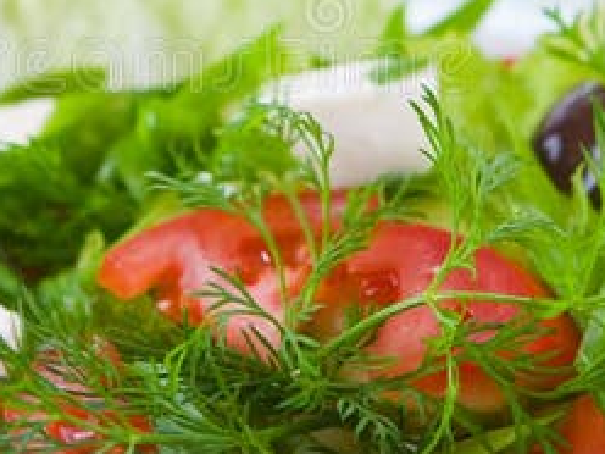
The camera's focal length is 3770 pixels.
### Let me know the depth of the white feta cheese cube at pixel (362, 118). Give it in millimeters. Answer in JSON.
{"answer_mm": 533}

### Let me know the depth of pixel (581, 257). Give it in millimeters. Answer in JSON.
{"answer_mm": 501}

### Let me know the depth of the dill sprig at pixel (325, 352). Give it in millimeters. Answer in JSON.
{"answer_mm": 499}

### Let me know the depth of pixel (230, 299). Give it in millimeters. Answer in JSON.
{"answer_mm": 502}

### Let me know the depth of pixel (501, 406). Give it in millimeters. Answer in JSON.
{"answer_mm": 501}

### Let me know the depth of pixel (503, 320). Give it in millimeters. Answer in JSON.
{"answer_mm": 502}

